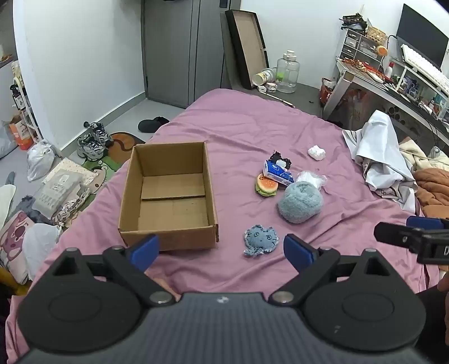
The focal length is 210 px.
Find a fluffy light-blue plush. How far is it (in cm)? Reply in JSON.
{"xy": [301, 201], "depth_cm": 37.6}
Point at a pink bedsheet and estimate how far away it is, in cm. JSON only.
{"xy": [242, 128], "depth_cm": 62.1}
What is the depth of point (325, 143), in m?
0.61
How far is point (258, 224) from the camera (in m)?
0.39
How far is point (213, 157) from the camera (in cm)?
53.2
